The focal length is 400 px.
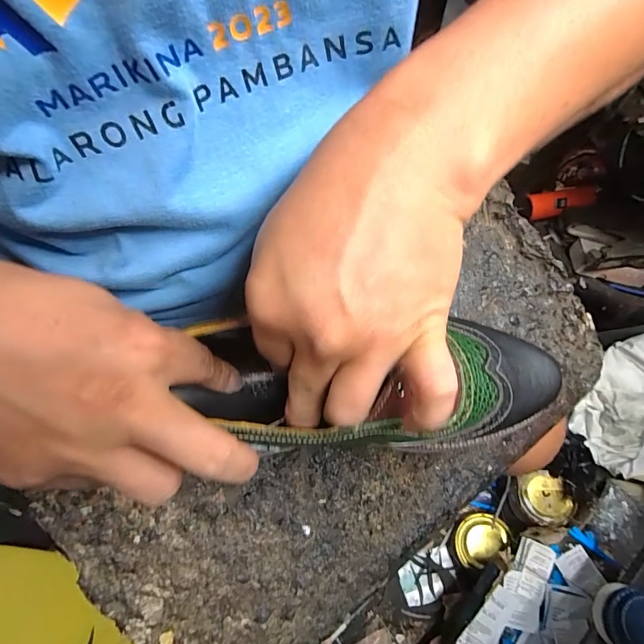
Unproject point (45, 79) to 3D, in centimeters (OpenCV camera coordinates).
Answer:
(-10.8, -9.3, 18.2)

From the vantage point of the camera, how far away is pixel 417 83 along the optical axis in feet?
0.50

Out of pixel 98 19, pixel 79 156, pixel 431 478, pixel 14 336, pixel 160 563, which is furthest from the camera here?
pixel 431 478

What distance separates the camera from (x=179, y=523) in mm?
272

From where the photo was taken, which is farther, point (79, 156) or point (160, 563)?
point (160, 563)

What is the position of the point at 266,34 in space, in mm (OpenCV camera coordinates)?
(-23, -126, 200)

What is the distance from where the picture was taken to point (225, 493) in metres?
0.28

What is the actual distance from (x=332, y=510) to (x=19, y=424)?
0.695ft

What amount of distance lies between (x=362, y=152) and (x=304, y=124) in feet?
0.30

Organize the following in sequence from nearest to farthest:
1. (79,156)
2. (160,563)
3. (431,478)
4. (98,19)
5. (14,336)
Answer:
(14,336) < (98,19) < (79,156) < (160,563) < (431,478)

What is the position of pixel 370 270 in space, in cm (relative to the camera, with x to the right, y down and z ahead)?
(2.0, -1.9, 15.6)

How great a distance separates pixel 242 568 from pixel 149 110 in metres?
0.28

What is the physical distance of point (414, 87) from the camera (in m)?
0.15

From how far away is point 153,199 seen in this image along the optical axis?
0.706ft

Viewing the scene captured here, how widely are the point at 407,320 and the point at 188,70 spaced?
14.9 cm

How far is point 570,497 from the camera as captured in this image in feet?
1.99

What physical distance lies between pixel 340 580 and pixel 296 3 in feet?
1.13

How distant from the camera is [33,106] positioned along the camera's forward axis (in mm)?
187

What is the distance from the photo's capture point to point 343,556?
0.28 meters

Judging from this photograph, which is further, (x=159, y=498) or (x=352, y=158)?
(x=159, y=498)

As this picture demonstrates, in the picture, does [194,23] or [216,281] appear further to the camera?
[216,281]

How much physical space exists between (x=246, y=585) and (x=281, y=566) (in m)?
0.03

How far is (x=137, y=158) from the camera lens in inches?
8.34
